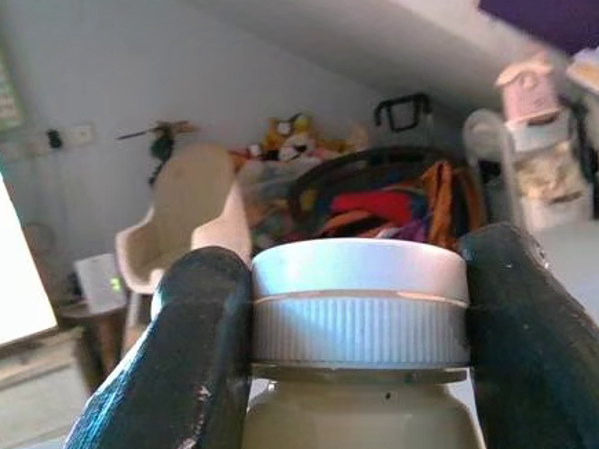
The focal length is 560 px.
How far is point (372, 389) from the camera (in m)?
0.081
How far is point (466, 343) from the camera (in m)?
0.089
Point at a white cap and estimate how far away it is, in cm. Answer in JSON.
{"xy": [340, 303], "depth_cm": 8.1}
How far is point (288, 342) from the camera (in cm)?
8.3
